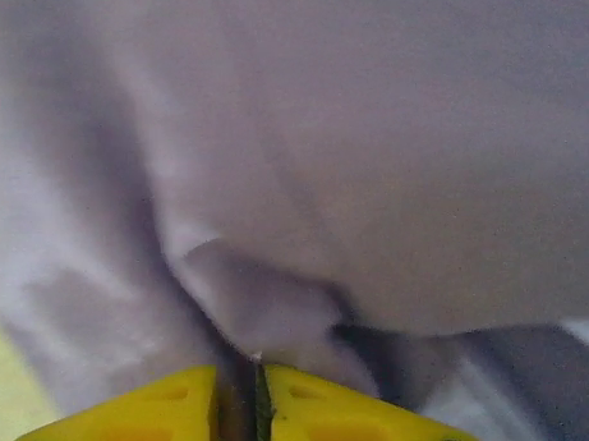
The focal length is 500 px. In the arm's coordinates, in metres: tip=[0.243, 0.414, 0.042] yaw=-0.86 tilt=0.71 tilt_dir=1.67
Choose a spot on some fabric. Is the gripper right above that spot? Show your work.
Fabric: at (178, 118)
Spot straight below the gripper: (271, 370)
Gap right in the picture: about -0.028 m
Gap up in the picture: about 0.053 m
Picture right, in the arm's axes = (cos(yaw), sin(yaw)) = (cos(-0.86), sin(-0.86)) = (0.652, -0.758)
Picture up, in the arm's axes = (-sin(yaw), cos(yaw)) = (0.758, 0.652)
Move = gap right * picture right + gap up * picture up = -0.028 * (0.652, -0.758) + 0.053 * (0.758, 0.652) = (0.022, 0.056) m
New position = tip + move = (0.243, 0.414) + (0.022, 0.056) = (0.265, 0.470) m
Distance to move = sqrt(0.022^2 + 0.056^2) = 0.060 m
Lined up (within 0.02 m)? 0.060 >= 0.02, so no
